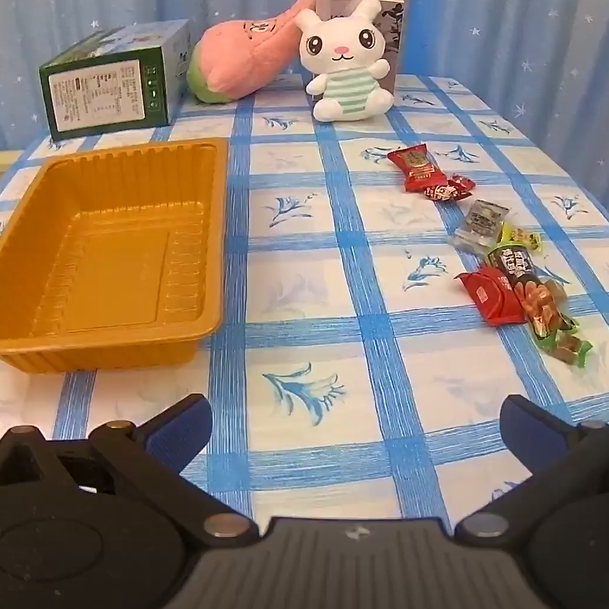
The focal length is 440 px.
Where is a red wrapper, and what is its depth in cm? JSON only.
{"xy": [413, 160], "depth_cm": 50.3}
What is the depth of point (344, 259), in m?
0.415
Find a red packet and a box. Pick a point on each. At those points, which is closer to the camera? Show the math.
Red packet: at (488, 286), depth ~ 37.4 cm
Box: at (123, 77), depth ~ 52.3 cm
Comparison: 37.4 < 52.3
Closer to the camera: red packet
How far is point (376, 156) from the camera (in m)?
0.555
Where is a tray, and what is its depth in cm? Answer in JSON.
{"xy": [102, 270], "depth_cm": 37.4}
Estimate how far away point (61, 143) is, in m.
0.550
